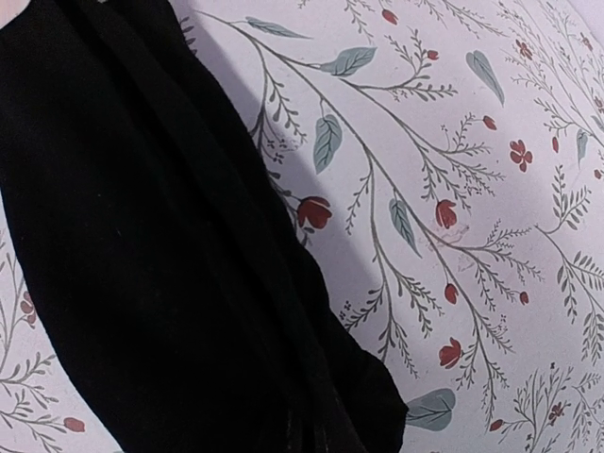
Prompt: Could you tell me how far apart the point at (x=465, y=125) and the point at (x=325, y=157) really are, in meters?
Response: Approximately 0.069 meters.

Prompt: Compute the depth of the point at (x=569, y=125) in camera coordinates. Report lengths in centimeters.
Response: Approximately 14.5 centimeters.

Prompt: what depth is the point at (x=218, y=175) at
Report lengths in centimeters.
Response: Approximately 9.8 centimeters.

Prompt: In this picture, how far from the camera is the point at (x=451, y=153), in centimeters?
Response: Approximately 12.3 centimeters.

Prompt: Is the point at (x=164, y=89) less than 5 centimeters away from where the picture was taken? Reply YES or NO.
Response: NO.

